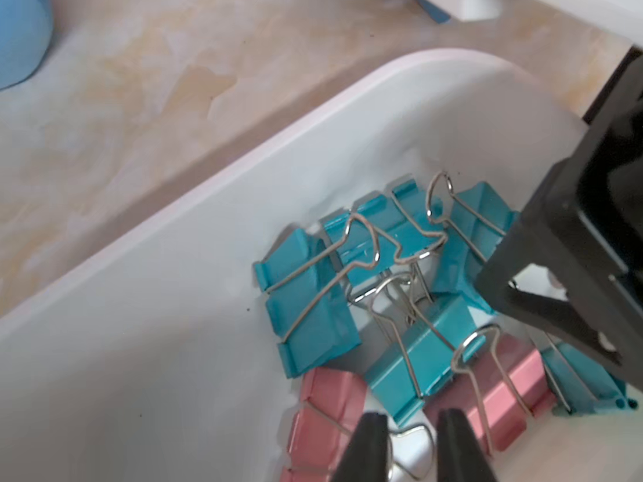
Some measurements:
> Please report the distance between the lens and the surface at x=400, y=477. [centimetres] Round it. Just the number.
17
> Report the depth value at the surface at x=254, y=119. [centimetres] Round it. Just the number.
23
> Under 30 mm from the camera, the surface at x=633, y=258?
No
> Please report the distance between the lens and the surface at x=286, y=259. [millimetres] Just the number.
183
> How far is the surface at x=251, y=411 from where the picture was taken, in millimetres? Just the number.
183
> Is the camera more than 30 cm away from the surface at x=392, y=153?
No
